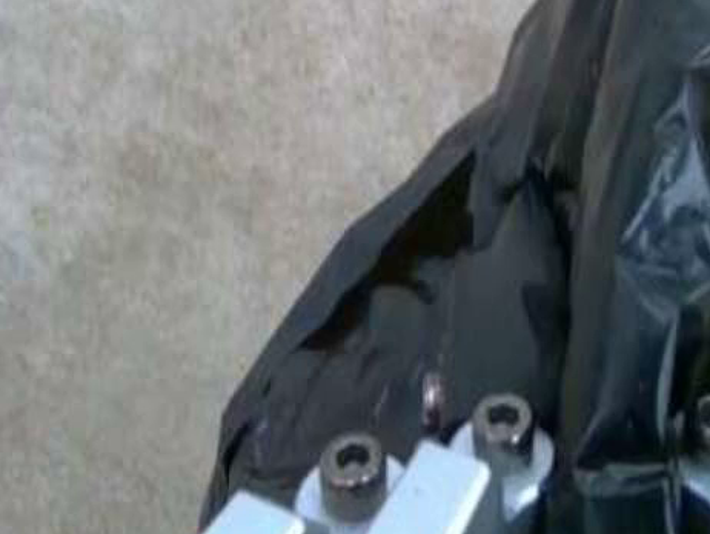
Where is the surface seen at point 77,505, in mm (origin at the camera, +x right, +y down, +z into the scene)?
(-162, 107, 492)

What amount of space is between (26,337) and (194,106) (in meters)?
0.17

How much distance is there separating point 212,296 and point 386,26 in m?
0.25

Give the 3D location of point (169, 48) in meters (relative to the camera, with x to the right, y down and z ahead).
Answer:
(-0.140, -0.129, 0.623)

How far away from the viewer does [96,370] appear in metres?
0.52

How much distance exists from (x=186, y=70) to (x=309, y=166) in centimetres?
11.1

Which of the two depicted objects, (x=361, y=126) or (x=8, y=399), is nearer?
(x=8, y=399)

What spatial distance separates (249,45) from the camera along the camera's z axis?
0.64 metres

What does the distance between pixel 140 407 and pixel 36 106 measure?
7.32 inches

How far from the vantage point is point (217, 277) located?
0.56 m

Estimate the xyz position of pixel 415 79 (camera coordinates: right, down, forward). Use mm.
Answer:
(57, -125, 671)

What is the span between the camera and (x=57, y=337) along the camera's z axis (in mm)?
526

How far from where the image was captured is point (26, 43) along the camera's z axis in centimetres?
59.7

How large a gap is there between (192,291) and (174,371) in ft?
0.15

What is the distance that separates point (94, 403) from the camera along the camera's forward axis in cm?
51.6

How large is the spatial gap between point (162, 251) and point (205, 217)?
36mm

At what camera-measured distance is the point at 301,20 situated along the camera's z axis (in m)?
0.66

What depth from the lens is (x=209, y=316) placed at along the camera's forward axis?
1.812 ft

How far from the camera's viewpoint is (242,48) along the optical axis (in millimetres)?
640
